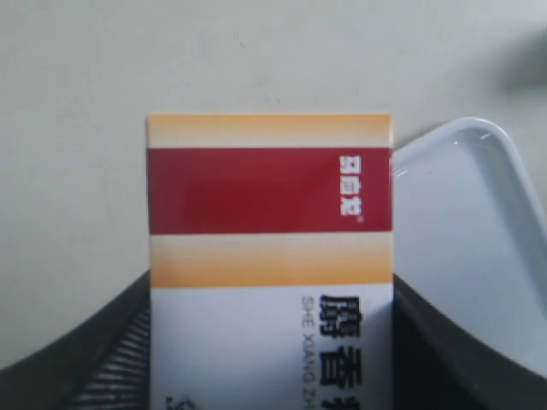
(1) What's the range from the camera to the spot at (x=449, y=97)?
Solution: 257 mm
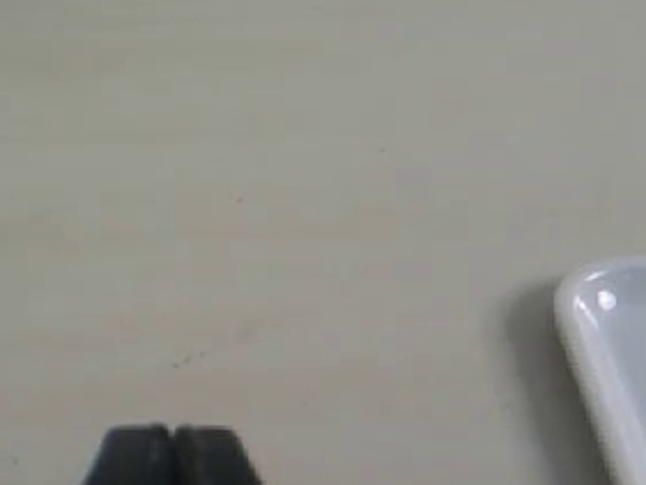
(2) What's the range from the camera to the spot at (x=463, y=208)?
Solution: 455 mm
